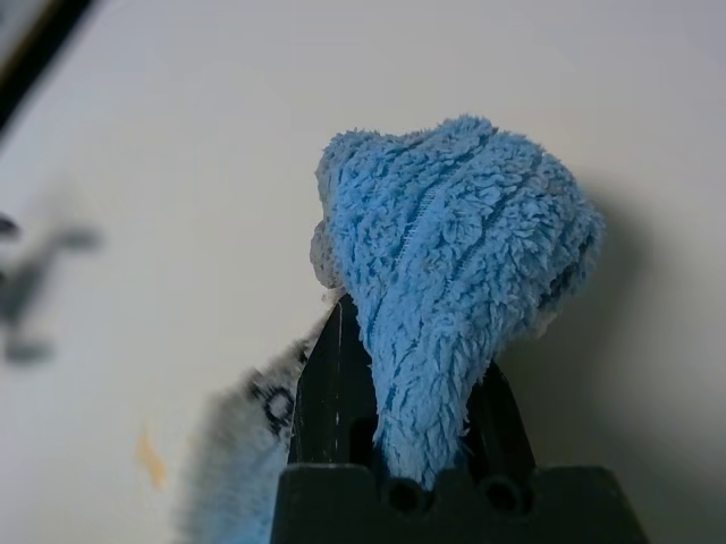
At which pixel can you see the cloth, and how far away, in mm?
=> (453, 272), 81 mm
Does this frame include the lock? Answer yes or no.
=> no
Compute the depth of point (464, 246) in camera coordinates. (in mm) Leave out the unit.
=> 82
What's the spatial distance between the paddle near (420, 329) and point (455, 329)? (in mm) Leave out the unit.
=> no paddle in this image
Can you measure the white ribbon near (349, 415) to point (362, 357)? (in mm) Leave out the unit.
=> no white ribbon in this image
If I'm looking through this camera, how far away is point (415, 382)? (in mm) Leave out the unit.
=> 75
